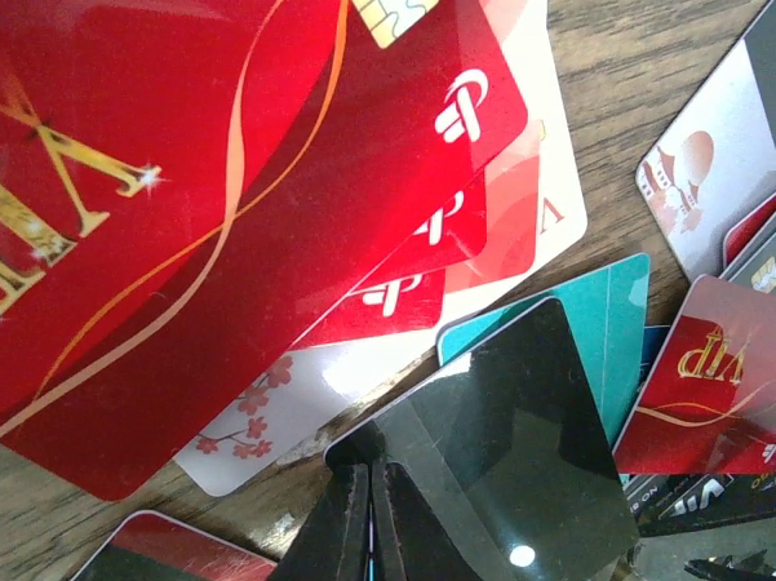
Q: Would pulling the red card at x=116, y=214 toward the teal card at x=603, y=316 mean dragging it to the right in the image?
A: yes
Q: Would the teal card at x=603, y=316 need a longer hook than the red card at x=116, y=214 to pull it in to the camera?
A: yes
Q: If the camera moved only as far as the black card at x=492, y=466 is away, would it still fall short of the red card at x=116, y=214?
A: no
Q: An arrow in the image starts at the black card at x=492, y=466 and ends at the white card at x=273, y=409. Ignoring vertical movement, which way does it point, right or left?
A: left
Q: In a pixel editor, which arrow, left or right, would you hold to drag a marker placed on the white card at x=273, y=409 over to the teal card at x=603, y=316?
A: right
Q: Reading the photo row by row from the top, which of the black card at x=492, y=466 or the red card at x=116, y=214 would you reach first?
A: the red card
